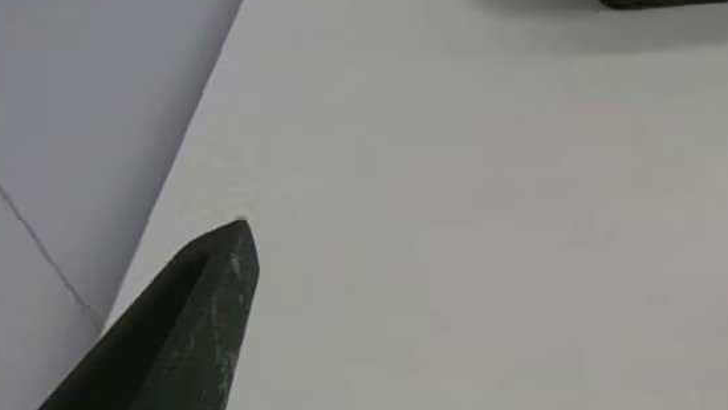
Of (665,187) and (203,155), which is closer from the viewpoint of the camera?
(665,187)

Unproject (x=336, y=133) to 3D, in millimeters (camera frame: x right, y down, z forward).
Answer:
(-14, -42, 525)

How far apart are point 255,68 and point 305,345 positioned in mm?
249

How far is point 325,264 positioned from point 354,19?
23.6 centimetres

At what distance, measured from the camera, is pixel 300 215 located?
477 millimetres

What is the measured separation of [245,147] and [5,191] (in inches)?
6.01

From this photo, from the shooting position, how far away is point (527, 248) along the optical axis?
419 mm

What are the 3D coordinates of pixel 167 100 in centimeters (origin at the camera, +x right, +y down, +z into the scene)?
(-11.8, -6.3, 56.5)

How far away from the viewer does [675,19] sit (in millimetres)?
537

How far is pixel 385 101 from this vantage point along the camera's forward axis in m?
0.538

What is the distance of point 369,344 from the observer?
0.398 m

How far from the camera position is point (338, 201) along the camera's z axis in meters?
0.479

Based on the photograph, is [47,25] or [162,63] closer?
[47,25]

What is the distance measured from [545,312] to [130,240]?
245 millimetres

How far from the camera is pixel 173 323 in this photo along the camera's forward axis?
0.104 m

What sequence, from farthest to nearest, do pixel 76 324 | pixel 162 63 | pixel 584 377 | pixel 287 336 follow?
1. pixel 162 63
2. pixel 76 324
3. pixel 287 336
4. pixel 584 377

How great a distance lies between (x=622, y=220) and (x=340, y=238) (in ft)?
0.481

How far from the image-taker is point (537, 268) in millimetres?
408

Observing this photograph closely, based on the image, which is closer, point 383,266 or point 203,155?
point 383,266

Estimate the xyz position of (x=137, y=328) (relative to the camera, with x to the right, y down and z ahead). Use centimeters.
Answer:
(-2.5, 1.4, 10.2)

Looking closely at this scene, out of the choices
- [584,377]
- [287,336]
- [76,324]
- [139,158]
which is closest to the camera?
[584,377]

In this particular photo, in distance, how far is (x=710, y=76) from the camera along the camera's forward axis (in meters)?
0.488

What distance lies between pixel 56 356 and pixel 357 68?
255 mm
